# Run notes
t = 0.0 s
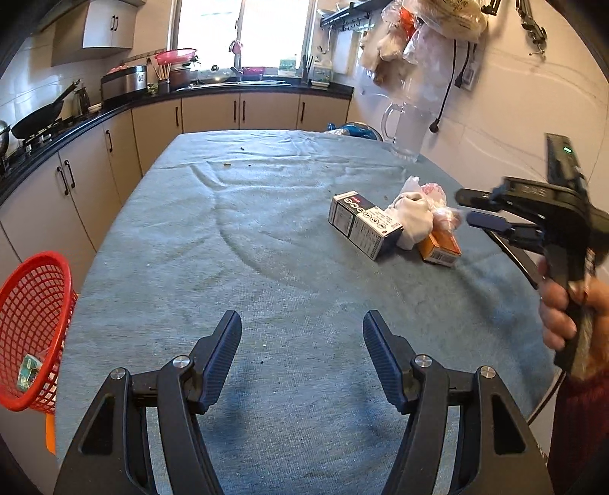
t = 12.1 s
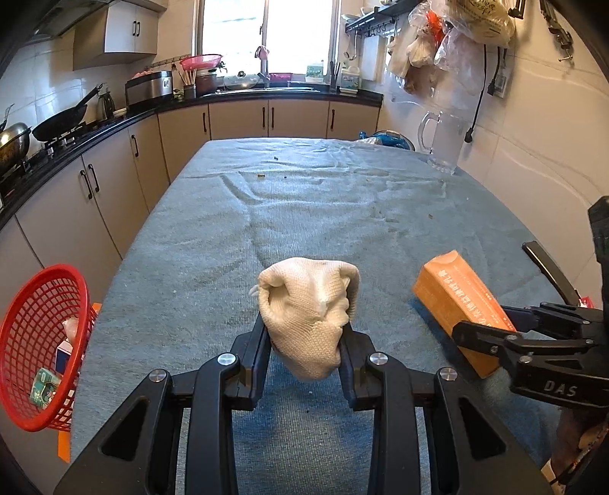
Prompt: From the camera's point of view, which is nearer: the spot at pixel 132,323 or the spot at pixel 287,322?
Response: the spot at pixel 287,322

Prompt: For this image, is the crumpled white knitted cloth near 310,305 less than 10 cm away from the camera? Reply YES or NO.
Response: YES

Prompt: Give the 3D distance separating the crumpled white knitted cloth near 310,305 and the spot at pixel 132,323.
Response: 15.8 cm

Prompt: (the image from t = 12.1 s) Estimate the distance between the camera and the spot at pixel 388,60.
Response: 101.0 cm

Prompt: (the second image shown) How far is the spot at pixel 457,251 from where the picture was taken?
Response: 24.9 cm

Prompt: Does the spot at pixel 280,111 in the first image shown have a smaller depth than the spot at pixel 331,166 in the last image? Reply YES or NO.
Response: NO

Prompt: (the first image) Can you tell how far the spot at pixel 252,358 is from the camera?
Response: 14.6 cm

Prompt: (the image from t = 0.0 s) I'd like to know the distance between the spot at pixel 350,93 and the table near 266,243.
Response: 152.7 cm

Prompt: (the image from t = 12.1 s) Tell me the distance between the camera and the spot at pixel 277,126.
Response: 130.1 cm

